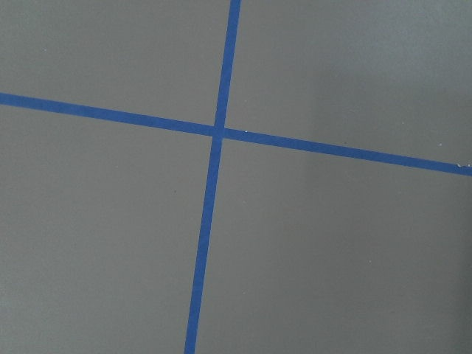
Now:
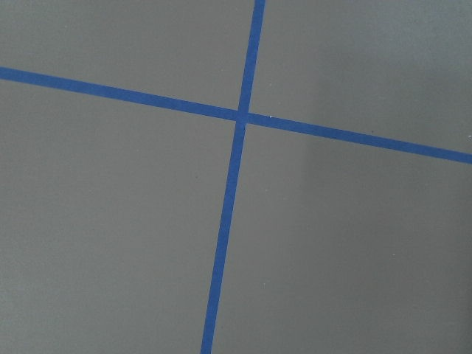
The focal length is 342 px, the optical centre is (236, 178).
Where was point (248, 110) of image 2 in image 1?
[224, 126]
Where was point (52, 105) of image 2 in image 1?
[34, 126]
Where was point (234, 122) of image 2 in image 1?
[210, 138]
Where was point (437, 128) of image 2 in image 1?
[408, 138]
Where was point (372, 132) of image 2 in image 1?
[345, 143]
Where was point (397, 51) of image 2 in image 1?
[366, 66]
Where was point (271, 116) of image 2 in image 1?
[246, 131]
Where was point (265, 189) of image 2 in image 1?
[243, 201]
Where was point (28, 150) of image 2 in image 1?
[11, 170]
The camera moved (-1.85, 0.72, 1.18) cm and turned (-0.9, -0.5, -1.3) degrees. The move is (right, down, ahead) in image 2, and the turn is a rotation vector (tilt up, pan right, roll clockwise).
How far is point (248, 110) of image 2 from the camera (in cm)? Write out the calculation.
Match in image 1: (224, 126)
Lens distortion: small
Corrected for the turn = (224, 126) rotated by (0.9, 0.5, 1.3) degrees = (228, 120)
Shift in x = 228 - 248 = -20 px
Pixels from centre = 228 - 236 = -8 px
Depth = (focal length · move right - pixels from centre · move ahead) / shift = (342 · (-1.85) - (-8) · 1.18) / (-20) = (-632.7 - (-9.44)) / (-20) = -623.26 / (-20) = 31.2 cm
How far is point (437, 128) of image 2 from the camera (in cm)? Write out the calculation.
Match in image 1: (408, 138)
Lens distortion: small
Corrected for the turn = (408, 138) rotated by (0.9, 0.5, 1.3) degrees = (413, 136)
Shift in x = 413 - 437 = -24 px
Pixels from centre = 413 - 236 = 177 px
Depth = (focal length · move right - pixels from centre · move ahead) / shift = (342 · (-1.85) - 177 · 1.18) / (-24) = (-632.7 - 208.86) / (-24) = -841.56 / (-24) = 35.1 cm
